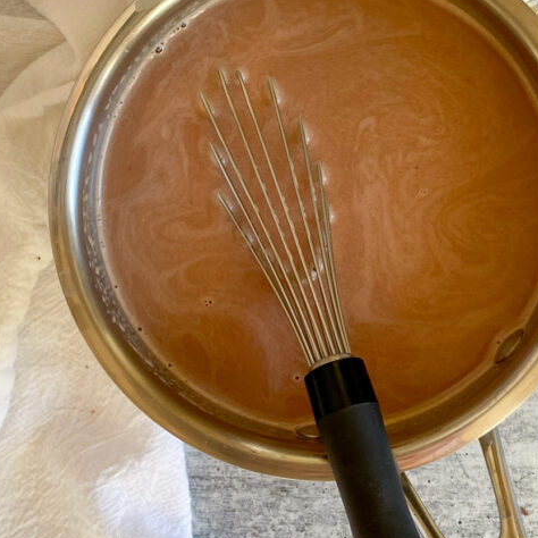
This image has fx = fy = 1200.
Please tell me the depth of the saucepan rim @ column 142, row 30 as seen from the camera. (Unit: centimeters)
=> That's 36.5 cm.
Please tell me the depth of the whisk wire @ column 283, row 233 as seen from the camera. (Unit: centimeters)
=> That's 37.3 cm.
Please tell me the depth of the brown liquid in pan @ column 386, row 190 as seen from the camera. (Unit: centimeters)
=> That's 37.0 cm.
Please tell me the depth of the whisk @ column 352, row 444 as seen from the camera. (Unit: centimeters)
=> That's 31.0 cm.
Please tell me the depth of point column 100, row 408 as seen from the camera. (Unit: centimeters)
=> That's 43.0 cm.
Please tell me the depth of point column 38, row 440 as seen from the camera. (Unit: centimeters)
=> That's 42.9 cm.
